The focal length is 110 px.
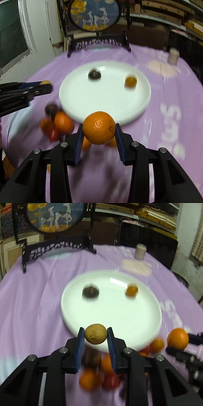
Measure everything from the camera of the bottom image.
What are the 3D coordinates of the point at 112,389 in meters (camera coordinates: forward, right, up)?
(0.138, 0.021, -0.142)

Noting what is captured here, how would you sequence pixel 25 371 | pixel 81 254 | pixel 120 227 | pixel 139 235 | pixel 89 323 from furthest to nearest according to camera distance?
pixel 139 235 > pixel 120 227 > pixel 81 254 > pixel 89 323 > pixel 25 371

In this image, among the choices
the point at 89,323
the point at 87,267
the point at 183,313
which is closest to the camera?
the point at 89,323

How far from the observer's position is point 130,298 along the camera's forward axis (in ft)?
1.02

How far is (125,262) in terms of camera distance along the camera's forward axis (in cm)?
50.5

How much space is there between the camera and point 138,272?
1.459ft

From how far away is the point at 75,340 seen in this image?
0.10 m

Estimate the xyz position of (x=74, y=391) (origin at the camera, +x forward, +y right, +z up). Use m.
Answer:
(0.136, -0.043, -0.151)

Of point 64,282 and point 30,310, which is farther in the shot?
point 64,282

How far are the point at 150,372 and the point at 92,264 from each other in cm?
43.8

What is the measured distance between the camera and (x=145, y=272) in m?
0.46

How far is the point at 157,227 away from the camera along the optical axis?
1.09 m

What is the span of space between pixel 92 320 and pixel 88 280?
0.436 feet

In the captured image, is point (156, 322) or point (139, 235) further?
point (139, 235)

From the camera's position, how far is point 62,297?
23.6cm

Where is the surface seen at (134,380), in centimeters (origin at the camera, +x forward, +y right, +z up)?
(5.1, 2.1, -4.6)

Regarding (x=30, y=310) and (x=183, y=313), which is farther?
(x=183, y=313)

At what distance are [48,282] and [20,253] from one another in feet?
3.52

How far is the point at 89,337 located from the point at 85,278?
23.5cm

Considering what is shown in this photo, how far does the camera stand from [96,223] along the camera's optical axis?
93.6 cm

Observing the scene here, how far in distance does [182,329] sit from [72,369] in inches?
6.49

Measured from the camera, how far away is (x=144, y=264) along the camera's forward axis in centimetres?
53.1

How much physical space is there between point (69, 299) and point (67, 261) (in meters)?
0.28
